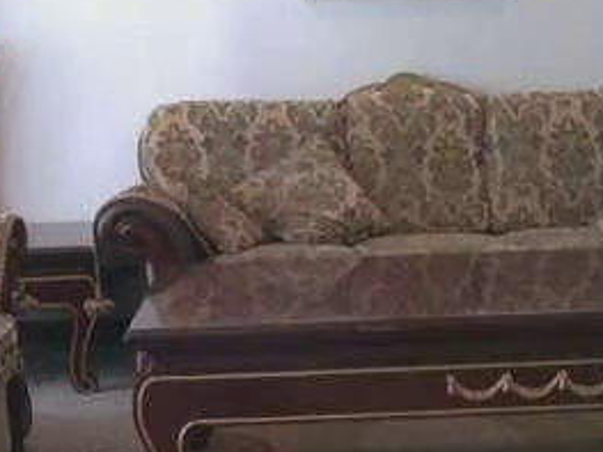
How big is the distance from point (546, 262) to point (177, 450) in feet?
3.677

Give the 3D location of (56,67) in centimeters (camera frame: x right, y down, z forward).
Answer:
(-99.1, -62.8, 370.2)

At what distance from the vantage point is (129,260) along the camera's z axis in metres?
2.942

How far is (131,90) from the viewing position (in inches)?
147.11

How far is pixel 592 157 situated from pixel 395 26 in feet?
3.044

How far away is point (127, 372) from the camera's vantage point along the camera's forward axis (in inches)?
119.49

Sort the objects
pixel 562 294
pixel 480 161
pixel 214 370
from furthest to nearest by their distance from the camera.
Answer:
pixel 480 161 > pixel 562 294 > pixel 214 370

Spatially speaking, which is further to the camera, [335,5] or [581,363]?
[335,5]

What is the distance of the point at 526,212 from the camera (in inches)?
138.87

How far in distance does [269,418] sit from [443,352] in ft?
1.190

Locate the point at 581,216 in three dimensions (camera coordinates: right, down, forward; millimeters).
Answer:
(1044, -21, 3525)

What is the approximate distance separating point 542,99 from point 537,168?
0.880ft

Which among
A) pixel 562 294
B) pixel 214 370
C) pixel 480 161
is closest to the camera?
pixel 214 370

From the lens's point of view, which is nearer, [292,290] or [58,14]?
[292,290]

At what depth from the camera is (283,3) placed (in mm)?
3750

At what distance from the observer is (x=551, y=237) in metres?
3.333

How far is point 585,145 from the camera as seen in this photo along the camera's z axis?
139.73 inches

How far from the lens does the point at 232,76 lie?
376.5cm

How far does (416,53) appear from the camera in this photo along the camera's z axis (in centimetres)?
381.1

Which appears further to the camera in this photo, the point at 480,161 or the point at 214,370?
the point at 480,161

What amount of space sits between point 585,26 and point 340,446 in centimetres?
219.1

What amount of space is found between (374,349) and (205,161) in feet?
6.025

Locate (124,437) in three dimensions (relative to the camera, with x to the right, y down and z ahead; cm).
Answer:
(-50.5, 60.4, 251.1)
